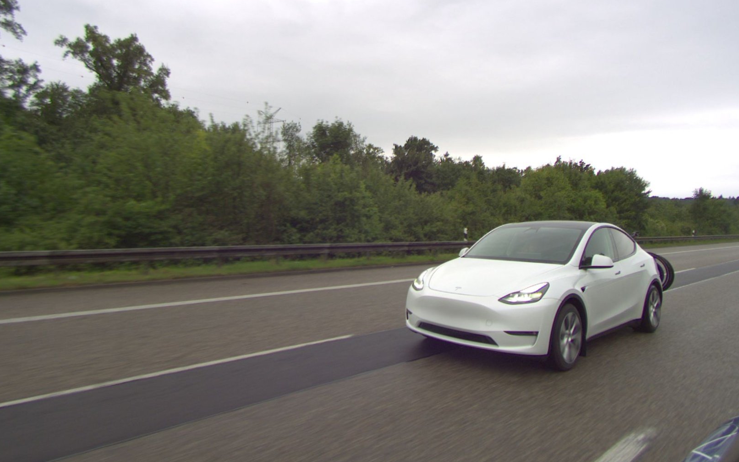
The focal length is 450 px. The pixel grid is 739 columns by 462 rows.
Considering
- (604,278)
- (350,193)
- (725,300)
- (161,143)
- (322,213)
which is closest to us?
(604,278)

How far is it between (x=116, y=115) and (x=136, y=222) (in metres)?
3.51

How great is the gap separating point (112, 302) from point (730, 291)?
45.6 ft

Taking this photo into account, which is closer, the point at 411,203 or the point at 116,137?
the point at 116,137

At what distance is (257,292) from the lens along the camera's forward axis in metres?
9.78

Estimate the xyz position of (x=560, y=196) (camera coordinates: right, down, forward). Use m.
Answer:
(14.51, -2.52, 35.80)

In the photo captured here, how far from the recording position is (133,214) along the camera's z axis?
14.5 metres

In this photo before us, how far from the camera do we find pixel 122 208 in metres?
14.5

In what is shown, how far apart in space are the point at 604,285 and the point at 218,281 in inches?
352

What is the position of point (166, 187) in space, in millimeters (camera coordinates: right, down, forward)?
(-7703, -1588, 16711)

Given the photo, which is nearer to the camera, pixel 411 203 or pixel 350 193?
pixel 350 193

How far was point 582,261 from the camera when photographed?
5.60 metres

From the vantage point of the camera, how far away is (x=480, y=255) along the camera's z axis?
21.1 ft

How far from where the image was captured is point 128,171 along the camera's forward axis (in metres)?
17.1

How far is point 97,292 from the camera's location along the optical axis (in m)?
9.22

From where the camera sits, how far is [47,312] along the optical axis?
23.7 ft

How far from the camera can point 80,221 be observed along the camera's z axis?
1318cm

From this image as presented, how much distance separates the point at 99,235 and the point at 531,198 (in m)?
30.2

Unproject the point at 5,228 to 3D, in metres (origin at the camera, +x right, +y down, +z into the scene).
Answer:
(-10.36, -0.09, 12.30)

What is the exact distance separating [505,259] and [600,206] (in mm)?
37474

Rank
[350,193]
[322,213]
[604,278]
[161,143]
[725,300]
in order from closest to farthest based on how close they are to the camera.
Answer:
[604,278] → [725,300] → [161,143] → [322,213] → [350,193]

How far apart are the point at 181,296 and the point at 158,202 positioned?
9.13 m
